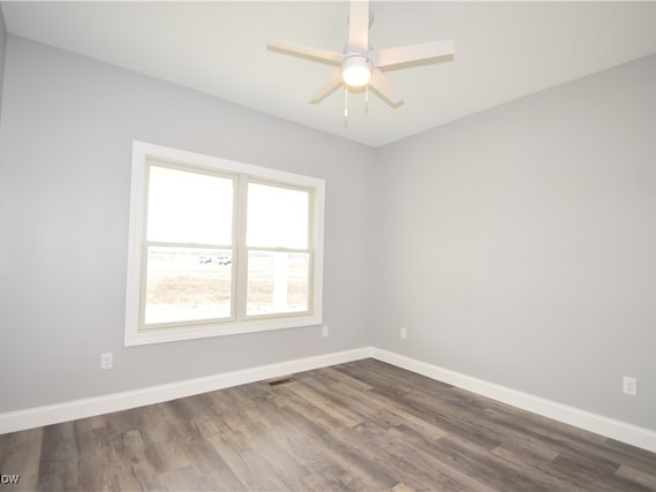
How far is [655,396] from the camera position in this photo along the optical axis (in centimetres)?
238

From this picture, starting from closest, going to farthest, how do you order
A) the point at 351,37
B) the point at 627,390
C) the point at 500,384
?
1. the point at 351,37
2. the point at 627,390
3. the point at 500,384

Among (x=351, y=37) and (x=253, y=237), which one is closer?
(x=351, y=37)

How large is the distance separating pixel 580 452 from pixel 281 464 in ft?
6.67

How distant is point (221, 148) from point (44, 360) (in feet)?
7.43

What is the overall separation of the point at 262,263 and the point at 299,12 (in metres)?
2.36

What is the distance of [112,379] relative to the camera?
2.70 m

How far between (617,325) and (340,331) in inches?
105

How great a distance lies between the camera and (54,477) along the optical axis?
1.87m

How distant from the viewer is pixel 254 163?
3.54m

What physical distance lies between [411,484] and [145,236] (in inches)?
107

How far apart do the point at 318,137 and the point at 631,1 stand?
9.25 feet

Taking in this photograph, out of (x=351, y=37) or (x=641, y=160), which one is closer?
(x=351, y=37)

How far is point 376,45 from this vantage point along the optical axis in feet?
8.09

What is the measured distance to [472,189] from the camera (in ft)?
11.6

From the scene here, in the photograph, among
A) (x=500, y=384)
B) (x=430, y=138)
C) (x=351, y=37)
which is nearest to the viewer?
(x=351, y=37)

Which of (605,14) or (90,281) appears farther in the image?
(90,281)

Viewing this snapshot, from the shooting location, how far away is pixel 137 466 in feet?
6.58

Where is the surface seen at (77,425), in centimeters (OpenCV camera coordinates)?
(-184, 132, 244)

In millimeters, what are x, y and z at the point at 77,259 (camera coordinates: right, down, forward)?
(-1940, 106, 2574)

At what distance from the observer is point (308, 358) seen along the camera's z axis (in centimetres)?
389

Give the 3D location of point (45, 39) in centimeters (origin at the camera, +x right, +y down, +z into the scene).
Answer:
(-209, -152, 245)

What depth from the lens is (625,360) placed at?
2.51 m
